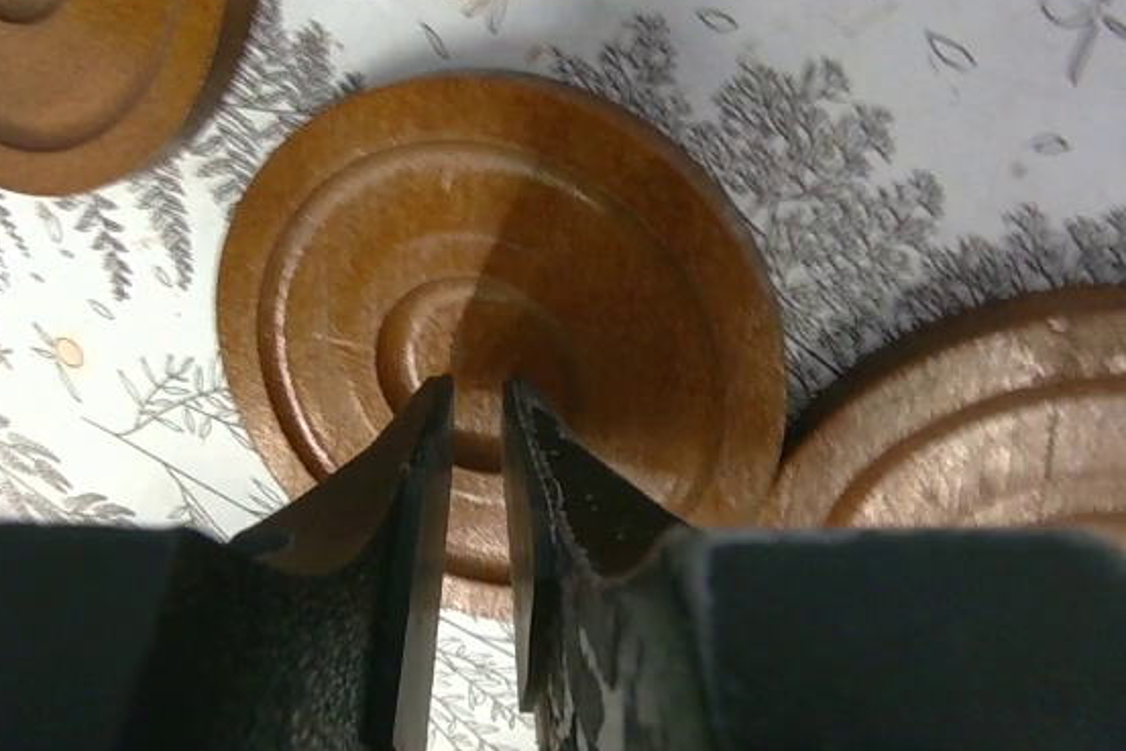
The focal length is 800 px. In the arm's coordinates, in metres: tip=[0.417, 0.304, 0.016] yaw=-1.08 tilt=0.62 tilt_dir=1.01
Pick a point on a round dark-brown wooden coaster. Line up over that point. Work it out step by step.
Round dark-brown wooden coaster: at (988, 424)
Spot straight below the gripper: (478, 390)
Error right in the image ~ 0.082 m
Error up in the image ~ 0.009 m, after correcting for the viewing angle (in raw pixels, the point is below the landing spot)
Image right, in the arm's axes = (cos(yaw), sin(yaw)) = (cos(-1.08), sin(-1.08)) = (0.471, -0.882)
Image up, in the arm's axes = (-sin(yaw), cos(yaw)) = (0.882, 0.471)
Move = error right * image right + error up * image up = 0.082 * (0.471, -0.882) + 0.009 * (0.882, 0.471) = (0.047, -0.068) m
Target = tip + move = (0.417, 0.304) + (0.047, -0.068) = (0.464, 0.236) m
Length of the move = sqrt(0.047**2 + (-0.068)**2) = 0.083 m
Lined up to begin with (within 0.02 m)? 0.083 >= 0.02, so no
